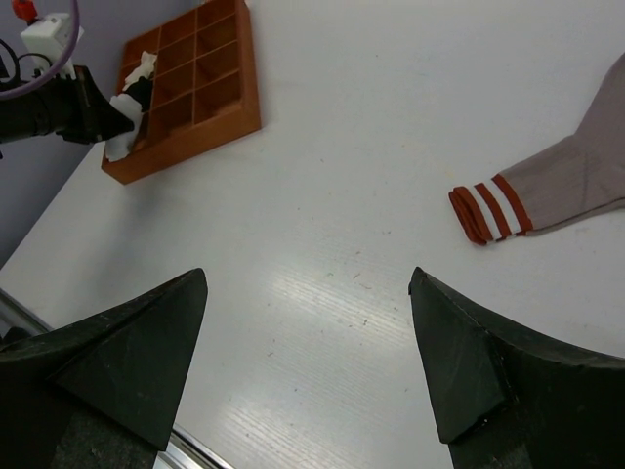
Operator: Is the spot at (479, 424) more than 50 mm from where the picture was taken? True or false?
Robot: true
Operator: is the spot at (185, 30) nearer to camera compared to the spot at (467, 408)
True or false?
Robot: false
Operator: closer to camera: the spot at (21, 113) or the spot at (91, 404)?
Robot: the spot at (91, 404)
Operator: i need the depth for the spot at (244, 393)
[millimeters]
Robot: 399 mm
Operator: How much distance lies between the spot at (467, 408) and the spot at (91, 404), point to point, in millimeters?
Robot: 82 mm
Operator: Estimate the distance between the camera and the spot at (495, 407). [millimeters]
Robot: 75 mm
